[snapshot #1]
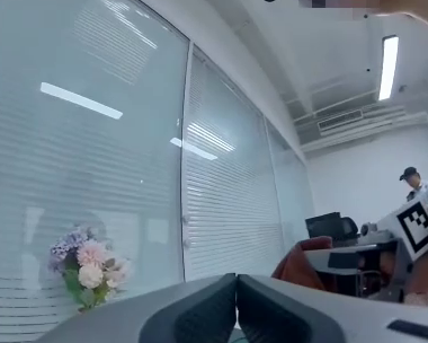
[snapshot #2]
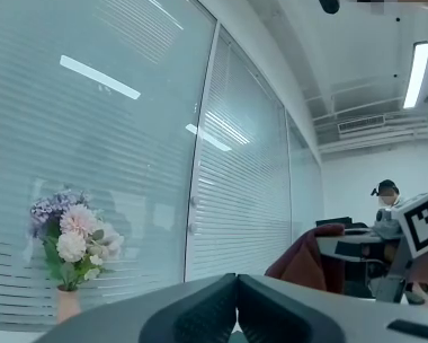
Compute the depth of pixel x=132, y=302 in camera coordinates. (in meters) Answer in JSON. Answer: {"estimate_m": 0.06}
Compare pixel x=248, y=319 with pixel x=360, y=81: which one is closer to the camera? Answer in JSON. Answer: {"estimate": "pixel x=248, y=319"}
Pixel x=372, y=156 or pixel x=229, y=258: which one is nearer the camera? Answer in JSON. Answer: {"estimate": "pixel x=229, y=258"}
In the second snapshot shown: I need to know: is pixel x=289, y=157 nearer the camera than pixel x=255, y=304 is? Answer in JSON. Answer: {"estimate": false}
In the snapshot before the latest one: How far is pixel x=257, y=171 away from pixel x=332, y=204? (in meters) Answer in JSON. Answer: {"estimate_m": 2.70}
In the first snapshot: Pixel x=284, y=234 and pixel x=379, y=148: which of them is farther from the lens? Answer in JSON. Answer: {"estimate": "pixel x=379, y=148"}
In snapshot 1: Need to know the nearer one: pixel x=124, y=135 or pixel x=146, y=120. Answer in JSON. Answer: {"estimate": "pixel x=124, y=135"}
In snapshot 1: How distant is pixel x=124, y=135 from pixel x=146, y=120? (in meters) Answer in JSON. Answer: {"estimate_m": 0.13}
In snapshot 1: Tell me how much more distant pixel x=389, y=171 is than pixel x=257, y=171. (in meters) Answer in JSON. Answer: {"estimate_m": 0.97}
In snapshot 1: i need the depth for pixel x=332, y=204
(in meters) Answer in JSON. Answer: {"estimate_m": 2.95}
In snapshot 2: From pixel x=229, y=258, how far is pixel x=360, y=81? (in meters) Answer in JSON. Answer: {"estimate_m": 3.45}
